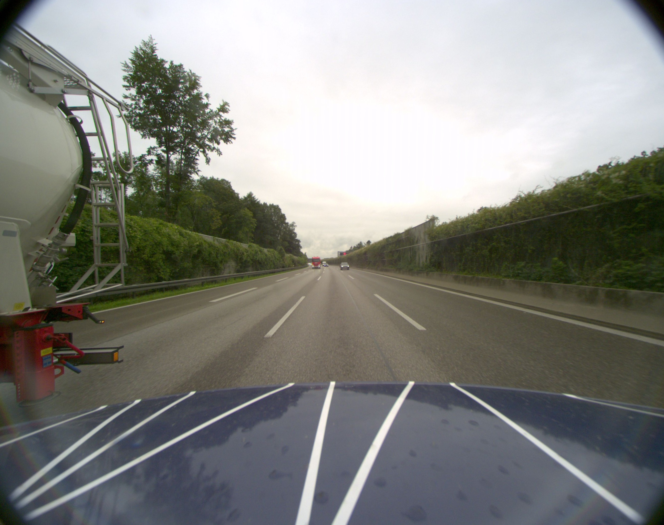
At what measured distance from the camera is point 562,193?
22.6ft

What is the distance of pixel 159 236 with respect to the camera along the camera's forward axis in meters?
14.5

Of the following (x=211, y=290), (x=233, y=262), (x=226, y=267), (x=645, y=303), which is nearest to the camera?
(x=645, y=303)

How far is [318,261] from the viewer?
2805 inches

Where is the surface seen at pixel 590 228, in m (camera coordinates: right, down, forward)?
(7.03, -1.00, 6.37)

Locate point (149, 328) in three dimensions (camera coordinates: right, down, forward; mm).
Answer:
(-5167, 1777, 6574)

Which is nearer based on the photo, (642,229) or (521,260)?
(642,229)

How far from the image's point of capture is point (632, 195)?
5319mm

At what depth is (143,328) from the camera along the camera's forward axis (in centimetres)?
660

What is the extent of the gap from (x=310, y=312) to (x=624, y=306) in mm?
7737

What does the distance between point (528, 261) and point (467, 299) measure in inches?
99.1

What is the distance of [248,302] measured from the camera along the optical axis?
10524 millimetres

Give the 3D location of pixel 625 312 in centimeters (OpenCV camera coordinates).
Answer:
(622, 101, 497)

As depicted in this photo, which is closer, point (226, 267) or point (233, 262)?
point (226, 267)

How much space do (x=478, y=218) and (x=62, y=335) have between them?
535 inches

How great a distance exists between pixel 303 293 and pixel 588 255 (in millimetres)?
11281

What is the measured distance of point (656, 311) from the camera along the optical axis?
4.50 metres

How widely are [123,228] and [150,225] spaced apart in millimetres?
13965

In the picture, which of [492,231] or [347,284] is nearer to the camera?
[492,231]

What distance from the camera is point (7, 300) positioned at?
205 cm

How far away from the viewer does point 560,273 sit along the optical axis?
22.4 ft

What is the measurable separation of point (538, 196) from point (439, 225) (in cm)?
766

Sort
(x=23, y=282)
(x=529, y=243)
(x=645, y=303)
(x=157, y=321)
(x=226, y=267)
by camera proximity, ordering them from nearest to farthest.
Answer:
(x=23, y=282) → (x=645, y=303) → (x=157, y=321) → (x=529, y=243) → (x=226, y=267)
